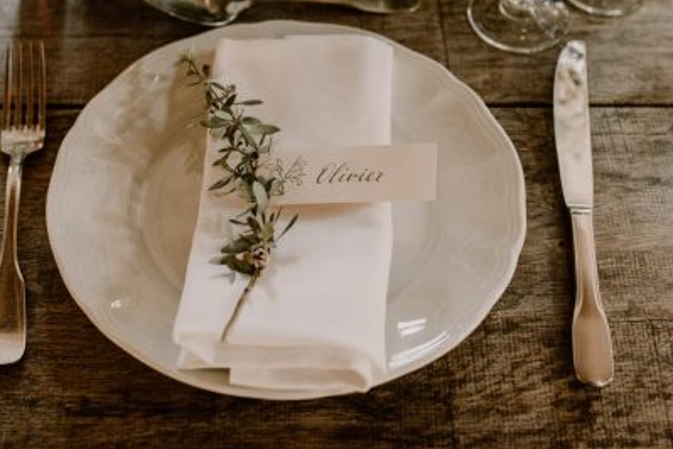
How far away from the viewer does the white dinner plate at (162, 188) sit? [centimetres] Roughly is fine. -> 94cm.
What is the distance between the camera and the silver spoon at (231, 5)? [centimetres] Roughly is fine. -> 105cm.
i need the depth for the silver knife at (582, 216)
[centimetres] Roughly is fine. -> 93cm.
